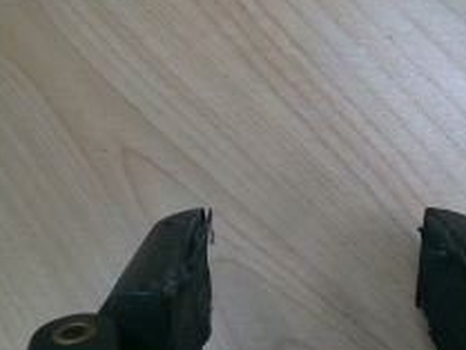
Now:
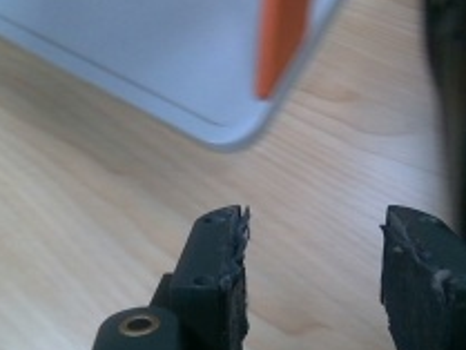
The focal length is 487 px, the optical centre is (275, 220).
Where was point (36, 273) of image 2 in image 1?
[274, 31]
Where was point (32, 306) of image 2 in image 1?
[261, 91]
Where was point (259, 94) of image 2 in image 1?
out of view
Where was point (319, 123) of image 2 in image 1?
out of view
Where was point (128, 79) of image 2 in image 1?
out of view
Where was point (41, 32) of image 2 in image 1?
out of view
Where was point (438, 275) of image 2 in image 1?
on the gripper
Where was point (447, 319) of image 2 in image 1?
on the gripper
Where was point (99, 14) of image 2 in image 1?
out of view
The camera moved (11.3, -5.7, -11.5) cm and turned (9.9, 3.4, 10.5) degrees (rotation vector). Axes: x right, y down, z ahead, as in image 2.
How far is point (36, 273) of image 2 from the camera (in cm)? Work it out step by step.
Same point in image 1: (274, 31)
Lens distortion: small
Without the rotation = (274, 31) rotated by (-9.9, -3.4, -10.5) degrees = (220, 127)
Shift in x = 220 - 36 = 184 px
Pixels from centre = 220 - 275 = -55 px
Depth = (focal length * move right - pixels from centre * move ahead) / shift = (487 * 11.3 - (-55) * (-11.5)) / 184 = (5503.1 - 632.5) / 184 = 4870.6 / 184 = 26.5 cm
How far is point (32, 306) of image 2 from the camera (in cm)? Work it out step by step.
Same point in image 1: (261, 91)
Lens distortion: small
Without the rotation = (261, 91) rotated by (-9.9, -3.4, -10.5) degrees = (218, 184)
Shift in x = 218 - 32 = 186 px
Pixels from centre = 218 - 275 = -57 px
Depth = (focal length * move right - pixels from centre * move ahead) / shift = (487 * 11.3 - (-57) * (-11.5)) / 186 = (5503.1 - 655.5) / 186 = 4847.6 / 186 = 26.1 cm
